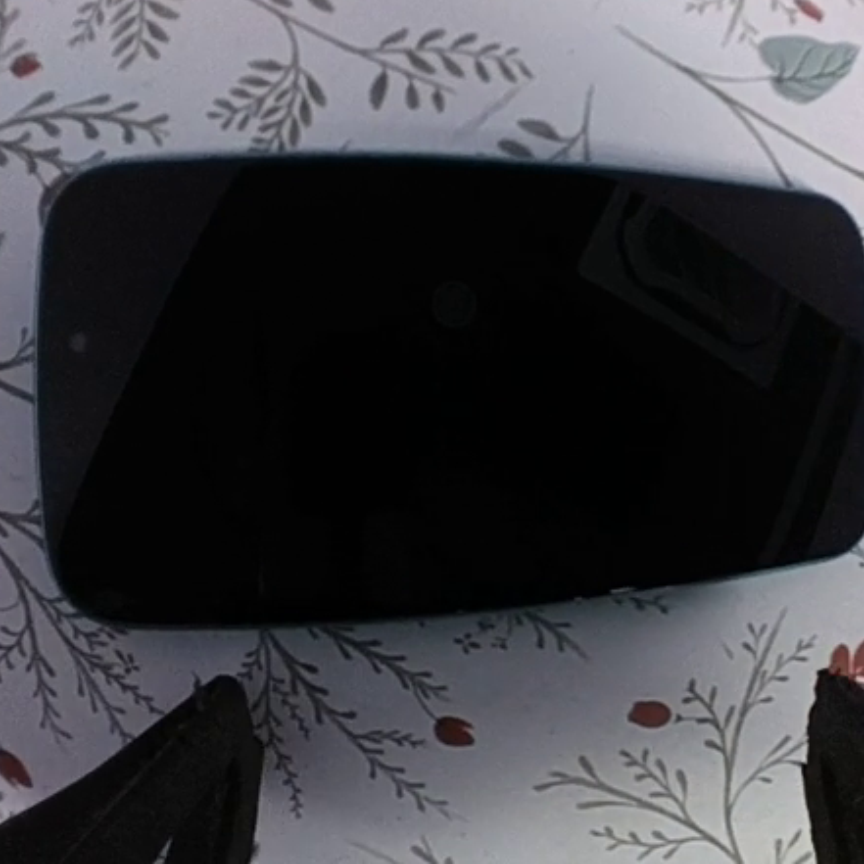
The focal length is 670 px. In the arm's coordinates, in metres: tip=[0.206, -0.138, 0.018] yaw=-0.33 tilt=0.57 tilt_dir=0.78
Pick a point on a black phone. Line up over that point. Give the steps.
Black phone: pixel (349, 388)
Where the gripper would land: (509, 691)
Offset right in the picture ≈ -0.026 m
Offset up in the picture ≈ 0.050 m
Picture right, in the arm's axes = (cos(yaw), sin(yaw)) = (cos(-0.33), sin(-0.33)) = (0.946, -0.324)
Picture up, in the arm's axes = (-sin(yaw), cos(yaw)) = (0.324, 0.946)
Move = offset right * picture right + offset up * picture up = -0.026 * (0.946, -0.324) + 0.050 * (0.324, 0.946) = (-0.008, 0.056) m
Goal = tip + move = (0.206, -0.138) + (-0.008, 0.056) = (0.198, -0.082) m
Length of the move = sqrt((-0.008)^2 + 0.056^2) = 0.057 m
Lined up before moving (within 0.02 m)? 0.057 >= 0.02, so no
